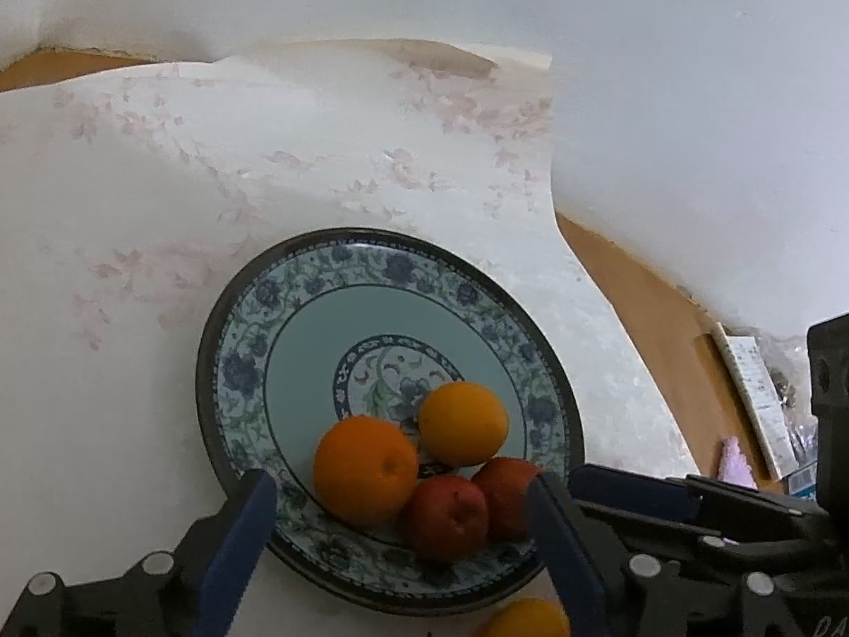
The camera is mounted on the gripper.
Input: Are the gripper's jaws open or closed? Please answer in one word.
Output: Open
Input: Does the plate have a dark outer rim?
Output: Yes, the plate has a dark outer rim.
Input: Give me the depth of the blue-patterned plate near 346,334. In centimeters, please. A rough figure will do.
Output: 19
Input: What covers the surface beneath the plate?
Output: The surface is covered with a whitish sheet bearing a faded pink floral pattern.
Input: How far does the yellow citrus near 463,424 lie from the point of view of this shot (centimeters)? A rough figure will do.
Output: 16
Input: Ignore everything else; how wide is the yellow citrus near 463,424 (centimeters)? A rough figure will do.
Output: 4
